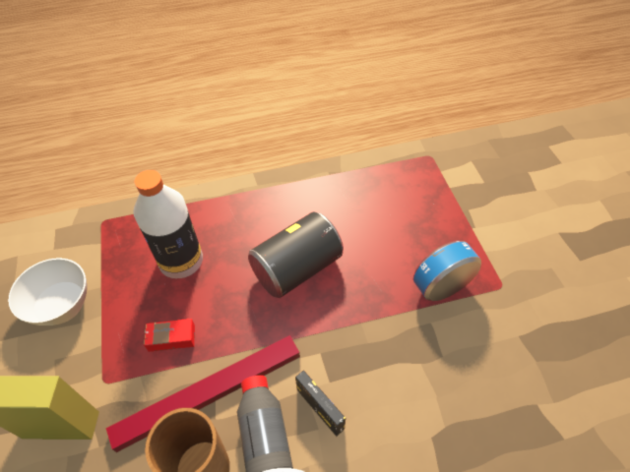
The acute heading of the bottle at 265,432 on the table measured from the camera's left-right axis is 76 degrees.
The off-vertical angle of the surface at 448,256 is 79 degrees.
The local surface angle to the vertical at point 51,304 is 90 degrees.
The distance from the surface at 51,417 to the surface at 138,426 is 3.7 inches.
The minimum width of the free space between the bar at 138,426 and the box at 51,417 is 0.7 inches.
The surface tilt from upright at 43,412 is 1 degree.
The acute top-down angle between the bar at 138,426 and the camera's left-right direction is 29 degrees.
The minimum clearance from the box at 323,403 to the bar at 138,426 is 1.3 inches.
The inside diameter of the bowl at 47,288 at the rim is 3.6 inches.
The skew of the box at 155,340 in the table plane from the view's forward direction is 85 degrees.
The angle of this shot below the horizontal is 54 degrees.
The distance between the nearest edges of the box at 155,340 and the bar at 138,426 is 2.0 inches.
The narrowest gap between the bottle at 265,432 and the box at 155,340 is 3.5 inches.
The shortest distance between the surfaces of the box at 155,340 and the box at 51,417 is 3.4 inches.
